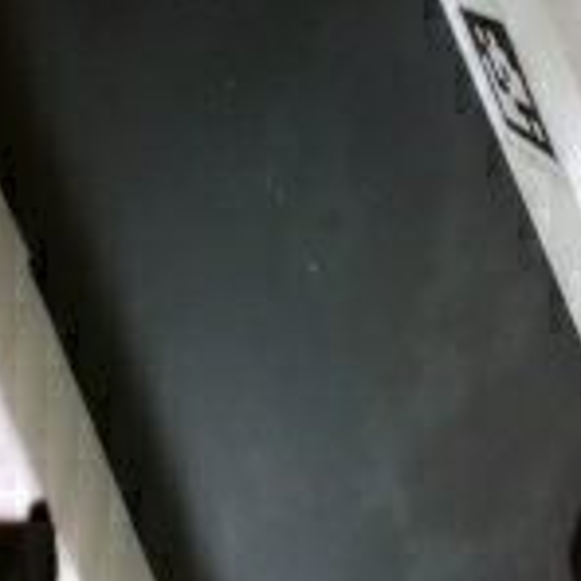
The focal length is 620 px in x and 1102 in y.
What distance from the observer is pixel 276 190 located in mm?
137

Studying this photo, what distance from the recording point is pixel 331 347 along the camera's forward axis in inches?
5.72

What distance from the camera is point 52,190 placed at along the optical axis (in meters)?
0.130

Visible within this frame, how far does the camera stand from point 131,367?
140 millimetres

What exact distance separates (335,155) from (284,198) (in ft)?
0.041

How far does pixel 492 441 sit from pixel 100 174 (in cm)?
10.0

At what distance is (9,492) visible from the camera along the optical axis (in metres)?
0.124

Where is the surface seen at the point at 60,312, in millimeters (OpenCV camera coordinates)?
(-50, 3, 135)

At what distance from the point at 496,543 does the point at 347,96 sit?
0.253ft

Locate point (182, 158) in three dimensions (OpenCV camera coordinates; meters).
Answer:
(-0.023, -0.016, 0.133)

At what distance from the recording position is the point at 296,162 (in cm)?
13.6

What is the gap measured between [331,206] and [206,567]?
0.058m

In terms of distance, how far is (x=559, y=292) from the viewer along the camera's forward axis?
0.151m

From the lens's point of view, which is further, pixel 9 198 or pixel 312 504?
pixel 312 504

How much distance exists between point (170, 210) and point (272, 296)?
0.084 ft

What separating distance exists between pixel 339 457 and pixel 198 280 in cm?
4.2

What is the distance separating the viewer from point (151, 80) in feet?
0.422

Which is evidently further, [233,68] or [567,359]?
[567,359]

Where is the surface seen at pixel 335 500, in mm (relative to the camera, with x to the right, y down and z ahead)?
(11, 29, 153)

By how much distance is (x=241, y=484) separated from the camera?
149 mm
